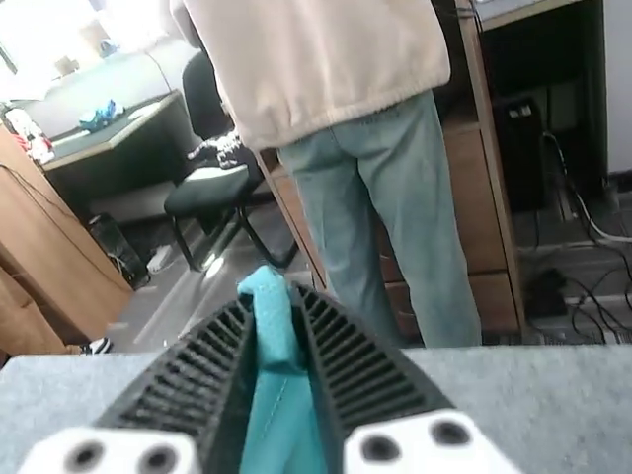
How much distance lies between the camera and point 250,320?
0.371 feet

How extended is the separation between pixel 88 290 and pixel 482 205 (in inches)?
66.58

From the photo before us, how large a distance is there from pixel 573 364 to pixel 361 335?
288 mm

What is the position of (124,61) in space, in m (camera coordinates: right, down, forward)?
(-0.868, -0.801, 2.120)

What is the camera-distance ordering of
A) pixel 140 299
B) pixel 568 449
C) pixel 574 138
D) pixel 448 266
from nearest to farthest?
pixel 568 449 → pixel 448 266 → pixel 574 138 → pixel 140 299

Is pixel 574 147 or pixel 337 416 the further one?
pixel 574 147

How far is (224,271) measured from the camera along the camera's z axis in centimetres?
209.0

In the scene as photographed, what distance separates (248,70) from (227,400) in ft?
2.269

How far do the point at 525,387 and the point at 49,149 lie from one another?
7.088 ft

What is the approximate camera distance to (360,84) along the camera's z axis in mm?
683

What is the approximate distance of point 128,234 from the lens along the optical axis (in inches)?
98.86

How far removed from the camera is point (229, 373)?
0.094 m

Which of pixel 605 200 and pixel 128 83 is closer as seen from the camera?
pixel 605 200

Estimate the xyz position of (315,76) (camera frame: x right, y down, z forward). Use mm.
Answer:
(9, -241, 697)

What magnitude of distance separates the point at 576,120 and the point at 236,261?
1.469 m

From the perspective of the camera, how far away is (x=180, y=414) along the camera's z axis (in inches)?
3.28

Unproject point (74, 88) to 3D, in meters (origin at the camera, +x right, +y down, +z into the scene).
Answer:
(-1.158, -0.708, 2.222)

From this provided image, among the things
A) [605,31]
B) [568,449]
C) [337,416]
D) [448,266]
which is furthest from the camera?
[605,31]

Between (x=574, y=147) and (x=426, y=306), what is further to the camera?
(x=574, y=147)

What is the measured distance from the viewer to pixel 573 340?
1.116 metres

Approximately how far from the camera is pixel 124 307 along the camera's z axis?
213.8cm

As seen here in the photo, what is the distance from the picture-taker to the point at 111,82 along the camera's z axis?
7.173ft

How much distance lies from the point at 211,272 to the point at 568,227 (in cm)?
147.4
